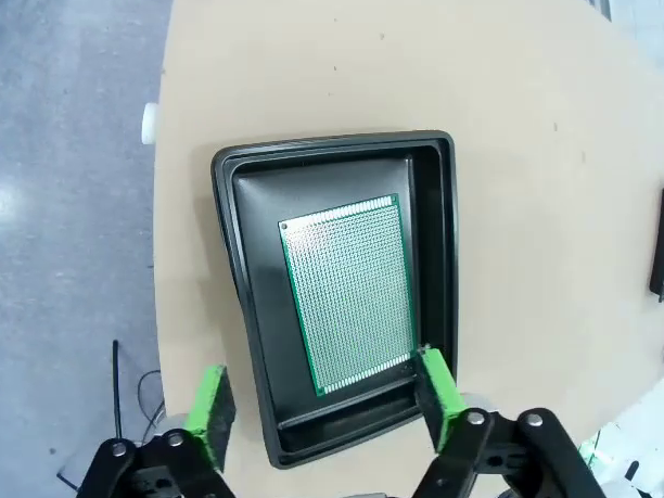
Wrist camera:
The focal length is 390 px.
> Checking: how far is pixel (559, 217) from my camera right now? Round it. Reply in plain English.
Roughly 13 in.
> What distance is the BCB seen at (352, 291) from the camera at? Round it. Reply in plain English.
Roughly 10 in.
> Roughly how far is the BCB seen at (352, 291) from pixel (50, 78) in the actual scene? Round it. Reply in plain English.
Roughly 43 in in a straight line.
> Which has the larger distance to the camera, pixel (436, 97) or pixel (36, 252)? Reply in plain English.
I'd go with pixel (36, 252).
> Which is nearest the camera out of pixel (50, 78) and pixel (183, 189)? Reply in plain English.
pixel (183, 189)
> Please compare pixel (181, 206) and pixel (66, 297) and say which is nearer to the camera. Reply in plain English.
That would be pixel (181, 206).
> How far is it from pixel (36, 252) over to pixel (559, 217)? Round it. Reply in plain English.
Straight line: 46 in.
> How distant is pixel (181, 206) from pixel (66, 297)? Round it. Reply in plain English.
39 in or so.
